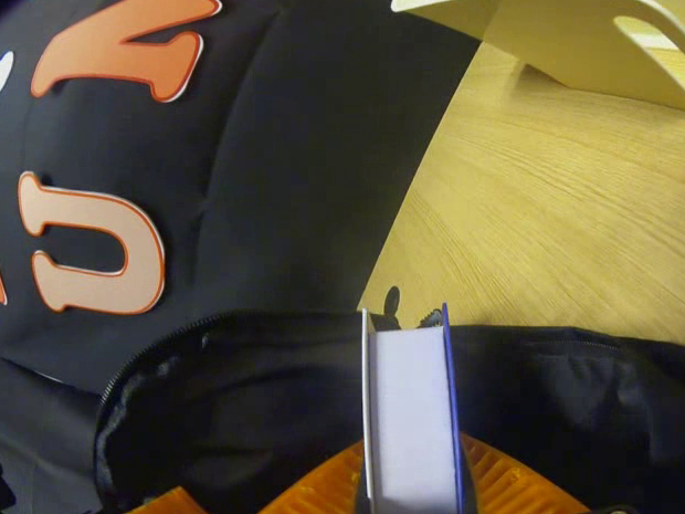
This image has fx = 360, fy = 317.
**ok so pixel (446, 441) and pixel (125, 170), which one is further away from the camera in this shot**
pixel (125, 170)

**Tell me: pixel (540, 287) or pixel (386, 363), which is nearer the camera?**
pixel (386, 363)

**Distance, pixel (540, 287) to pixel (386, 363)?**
21.4 cm

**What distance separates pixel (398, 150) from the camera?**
54.6 cm

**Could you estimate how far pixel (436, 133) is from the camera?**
52.6 cm

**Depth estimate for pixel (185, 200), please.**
50.0 cm

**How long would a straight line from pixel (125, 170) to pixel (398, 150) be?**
43.2 cm

